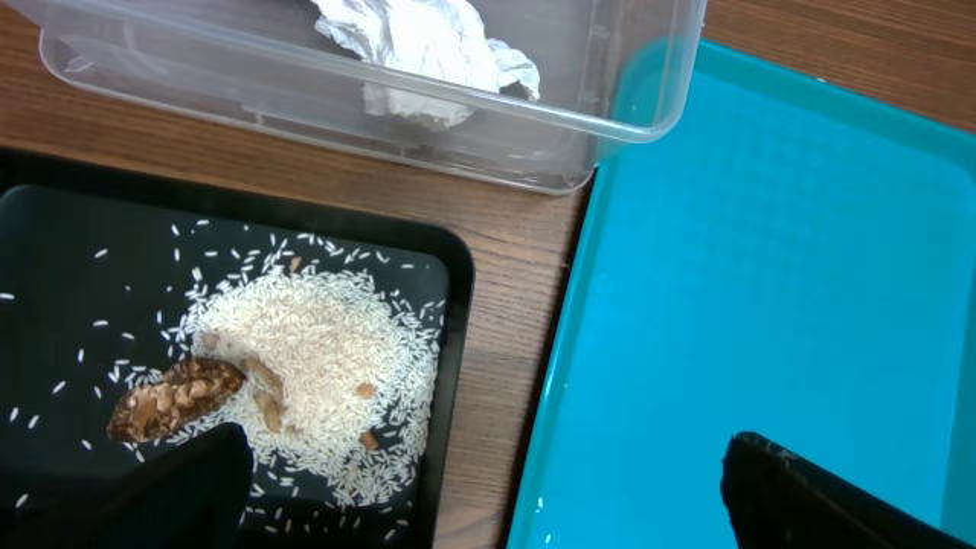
**Question:** Looking at the gripper, is the black tray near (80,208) off to its left or its right?
**Answer:** left

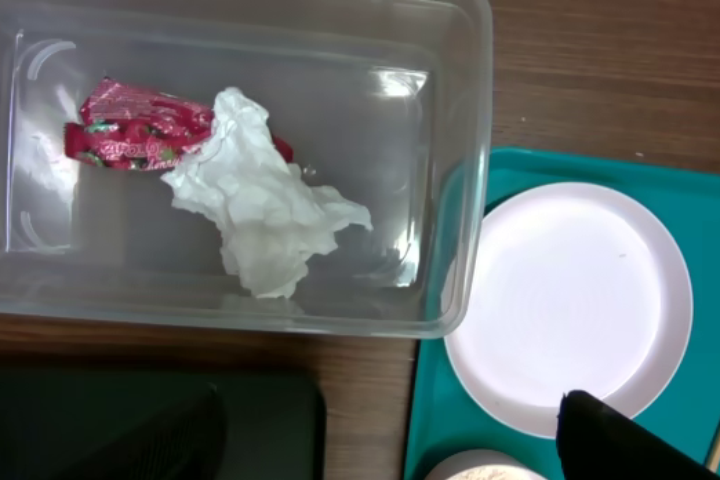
**Question:** Looking at the gripper, is the white napkin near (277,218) off to its left or its right?
**Answer:** left

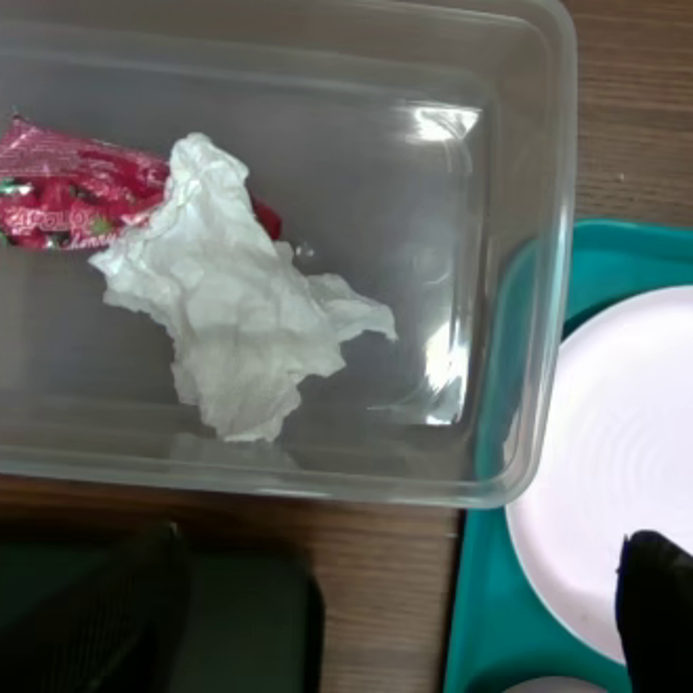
**Question:** Looking at the gripper, is the red wrapper off to its left or its right?
**Answer:** left

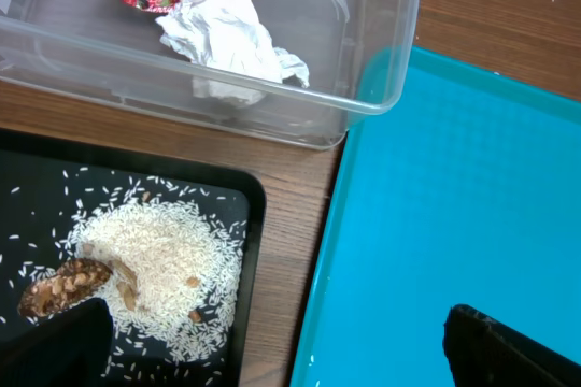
**Question:** Looking at the gripper, is the black tray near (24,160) off to its left or its right?
**Answer:** left

